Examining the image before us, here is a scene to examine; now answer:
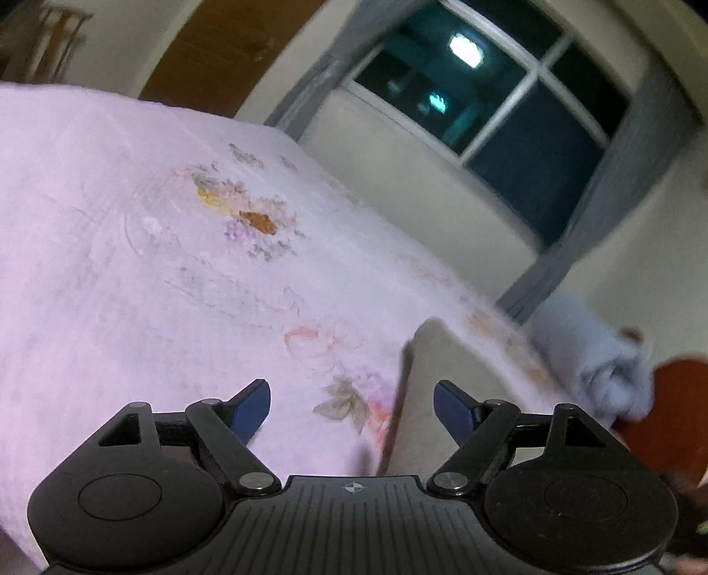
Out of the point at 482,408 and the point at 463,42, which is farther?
the point at 463,42

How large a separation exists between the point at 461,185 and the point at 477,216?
19.9 centimetres

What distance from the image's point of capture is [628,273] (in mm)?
1569

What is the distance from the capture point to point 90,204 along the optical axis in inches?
6.78

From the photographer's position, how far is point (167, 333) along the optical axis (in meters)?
0.15

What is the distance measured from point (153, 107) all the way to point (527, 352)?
1193 millimetres

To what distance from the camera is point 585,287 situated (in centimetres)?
182.0

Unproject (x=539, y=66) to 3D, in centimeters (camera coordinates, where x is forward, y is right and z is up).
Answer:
(139.5, 113.7, 149.0)

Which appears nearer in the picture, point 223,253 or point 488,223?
point 223,253

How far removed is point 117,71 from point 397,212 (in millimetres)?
2046

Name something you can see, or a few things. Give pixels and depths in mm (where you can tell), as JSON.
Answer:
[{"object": "pants", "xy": [438, 376]}, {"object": "rolled pale-blue cloth", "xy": [588, 362], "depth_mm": 905}]

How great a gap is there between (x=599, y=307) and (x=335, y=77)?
6.817 feet

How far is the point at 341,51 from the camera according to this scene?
1.33 m

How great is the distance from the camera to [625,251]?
1670mm

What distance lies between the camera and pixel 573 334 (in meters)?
1.06

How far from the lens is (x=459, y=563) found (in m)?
0.04

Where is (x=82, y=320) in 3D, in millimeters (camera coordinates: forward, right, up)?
(114, -124, -6)

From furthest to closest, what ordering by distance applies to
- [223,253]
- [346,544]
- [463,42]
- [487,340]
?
1. [463,42]
2. [487,340]
3. [223,253]
4. [346,544]
